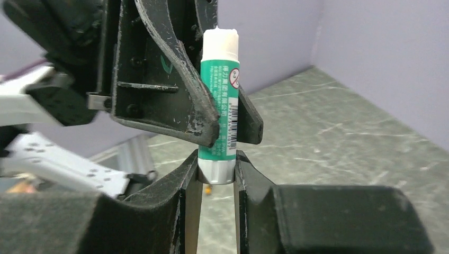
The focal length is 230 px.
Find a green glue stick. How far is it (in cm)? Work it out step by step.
Location: (220, 63)
Edges: (216, 184), (221, 29)
Span in the image = sqrt((221 - 216)**2 + (184 - 29)**2) = 155 px
Actual span ~ 7.5 cm
Depth = focal length * actual span / span in the image = 230 * 7.5 / 155 = 11.1 cm
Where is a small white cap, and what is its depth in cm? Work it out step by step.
Location: (220, 39)
Edges: (203, 43), (237, 44)
Span in the image = sqrt((237 - 203)**2 + (44 - 43)**2) = 34 px
Actual span ~ 1.7 cm
Depth = focal length * actual span / span in the image = 230 * 1.7 / 34 = 11.5 cm
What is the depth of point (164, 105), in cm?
13.3
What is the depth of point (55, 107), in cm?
24.5
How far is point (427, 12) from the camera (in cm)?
52.1
